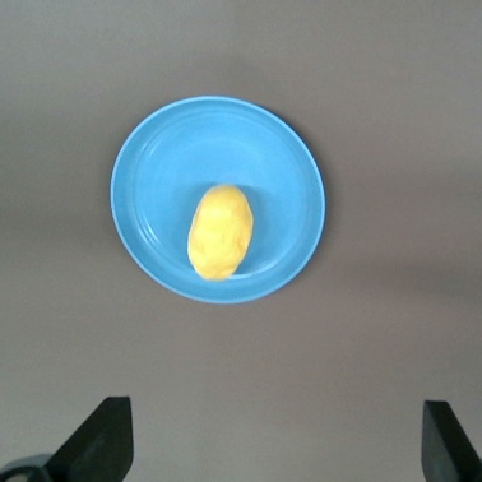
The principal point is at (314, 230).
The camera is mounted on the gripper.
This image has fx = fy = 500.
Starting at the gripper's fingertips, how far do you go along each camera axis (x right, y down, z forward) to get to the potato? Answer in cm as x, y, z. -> -6.7, -6.8, 26.6
